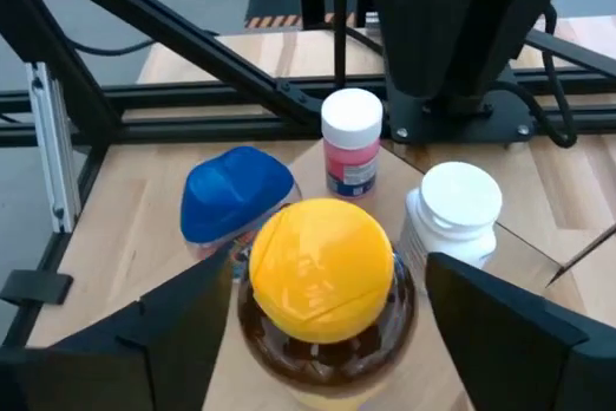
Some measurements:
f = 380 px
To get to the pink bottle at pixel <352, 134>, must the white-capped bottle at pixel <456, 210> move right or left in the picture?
left
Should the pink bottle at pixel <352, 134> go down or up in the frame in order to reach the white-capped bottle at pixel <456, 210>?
down
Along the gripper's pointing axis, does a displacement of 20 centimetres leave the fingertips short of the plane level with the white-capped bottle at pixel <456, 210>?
Nope.
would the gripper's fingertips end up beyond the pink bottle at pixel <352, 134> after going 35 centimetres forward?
Yep.
